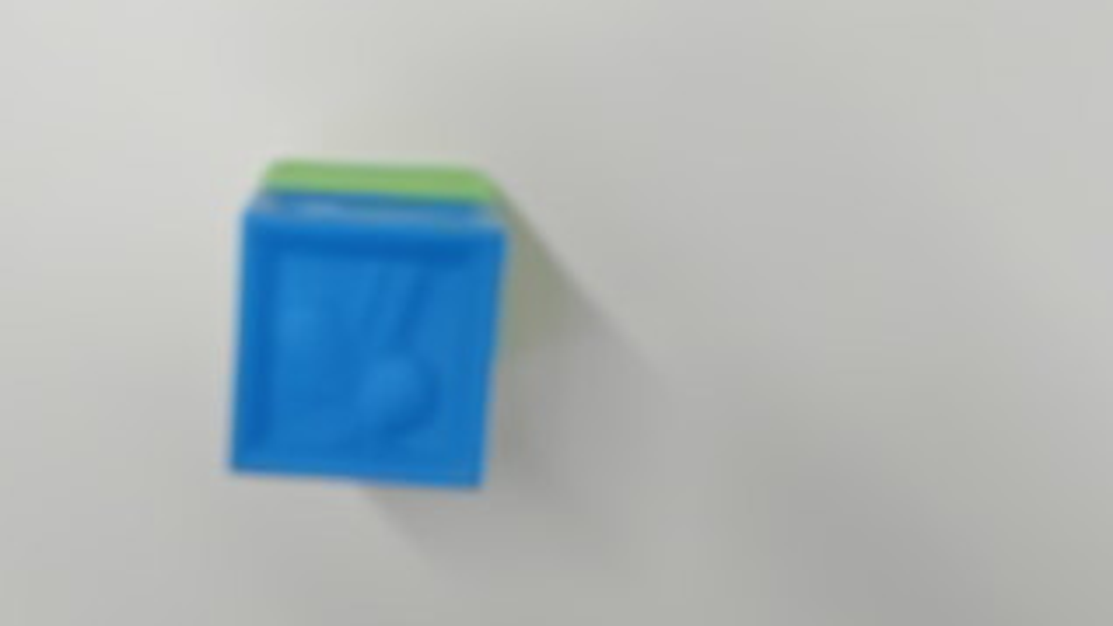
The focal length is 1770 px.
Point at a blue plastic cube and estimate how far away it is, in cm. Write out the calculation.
Position in the image: (372, 264)
Edge pixels: (243, 317), (494, 331)
Size in the image = sqrt((494 - 243)**2 + (331 - 317)**2) = 251 px
True size ~ 5.2 cm
Distance from the camera = focal length * true size / size in the image = 1770 * 5.2 / 251 = 36.7 cm
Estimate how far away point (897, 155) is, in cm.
45.6
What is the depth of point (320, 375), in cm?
36.4
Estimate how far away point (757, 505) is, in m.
0.480
